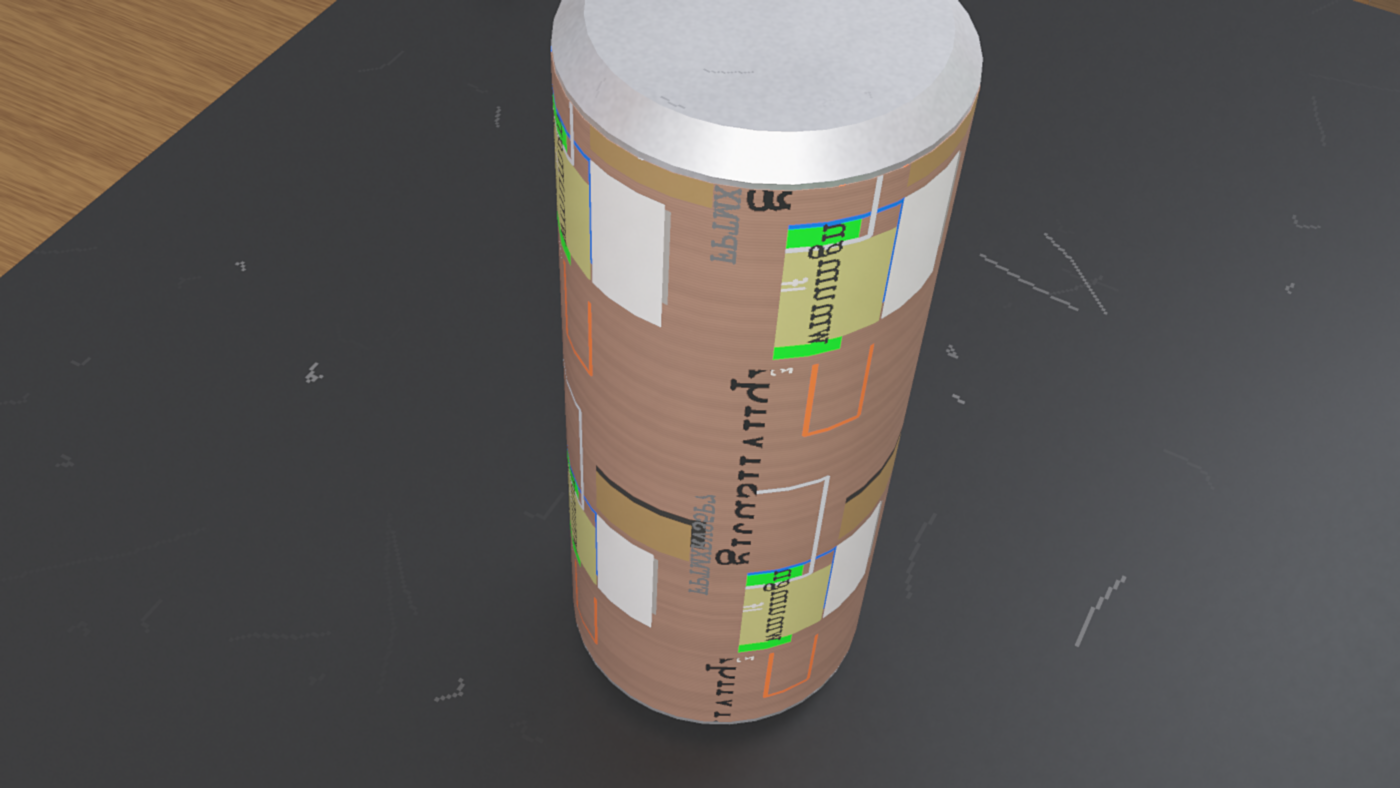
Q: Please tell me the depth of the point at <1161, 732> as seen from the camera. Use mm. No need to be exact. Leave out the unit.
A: 272
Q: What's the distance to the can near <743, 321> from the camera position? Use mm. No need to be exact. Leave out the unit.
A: 186
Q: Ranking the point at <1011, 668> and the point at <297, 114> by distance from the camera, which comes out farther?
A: point at <297, 114>
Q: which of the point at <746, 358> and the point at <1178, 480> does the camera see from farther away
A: point at <1178, 480>
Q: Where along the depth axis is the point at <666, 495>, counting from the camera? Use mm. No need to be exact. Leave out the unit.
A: 217
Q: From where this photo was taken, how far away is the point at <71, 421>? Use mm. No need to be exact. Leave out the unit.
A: 307
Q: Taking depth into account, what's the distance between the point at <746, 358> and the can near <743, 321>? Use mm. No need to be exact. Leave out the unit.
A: 7
